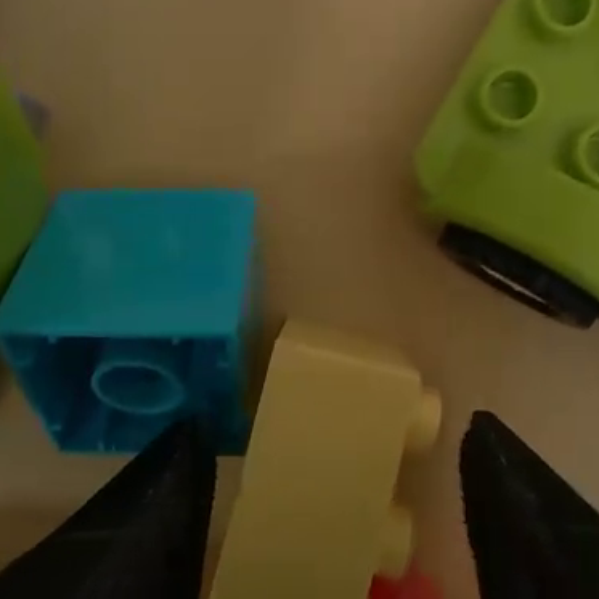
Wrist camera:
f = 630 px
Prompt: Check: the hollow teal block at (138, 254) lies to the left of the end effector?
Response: Yes.

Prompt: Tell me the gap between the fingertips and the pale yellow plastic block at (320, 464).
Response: 1.4 cm, roughly.

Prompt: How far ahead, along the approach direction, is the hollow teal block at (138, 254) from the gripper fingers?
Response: Still 1.0 cm.

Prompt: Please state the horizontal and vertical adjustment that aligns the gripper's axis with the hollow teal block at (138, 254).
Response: You'd move 2.9 cm to the left and 2.8 cm up.

